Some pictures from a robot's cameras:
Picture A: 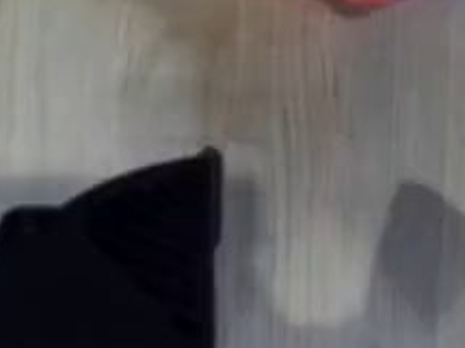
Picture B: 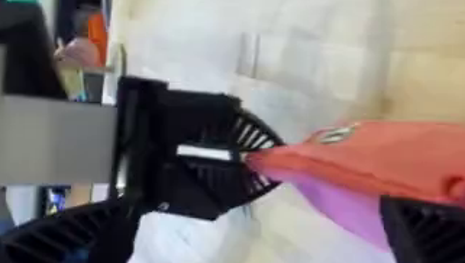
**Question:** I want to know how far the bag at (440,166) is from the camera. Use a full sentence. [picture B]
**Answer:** The bag at (440,166) sits 10 inches from the camera.

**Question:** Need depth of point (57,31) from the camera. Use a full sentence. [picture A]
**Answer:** Point (57,31) has a depth from the camera of 12 inches.

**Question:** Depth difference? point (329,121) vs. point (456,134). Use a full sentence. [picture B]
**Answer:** The depth of point (329,121) exceeds that of point (456,134) by 6 inches.

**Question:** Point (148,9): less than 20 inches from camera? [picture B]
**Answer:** no

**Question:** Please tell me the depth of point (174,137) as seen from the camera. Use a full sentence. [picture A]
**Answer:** The camera is separated from point (174,137) by 12 inches.

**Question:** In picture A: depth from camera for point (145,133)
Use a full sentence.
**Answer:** Point (145,133) appears at a camera distance of 12 inches.

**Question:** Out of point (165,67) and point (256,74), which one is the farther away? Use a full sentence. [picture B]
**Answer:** Of point (165,67) and point (256,74), the one with the larger depth is point (165,67).

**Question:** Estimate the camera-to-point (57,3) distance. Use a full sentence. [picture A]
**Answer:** The range from the camera to point (57,3) is 12 inches.

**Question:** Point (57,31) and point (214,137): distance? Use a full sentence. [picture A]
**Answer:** The distance separating point (57,31) and point (214,137) is roughly 3 inches.

